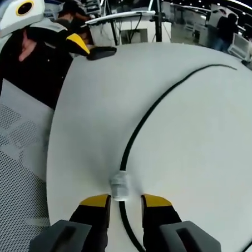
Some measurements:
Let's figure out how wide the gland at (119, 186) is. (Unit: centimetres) 1.8 cm
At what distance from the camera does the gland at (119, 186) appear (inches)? 4.3 in
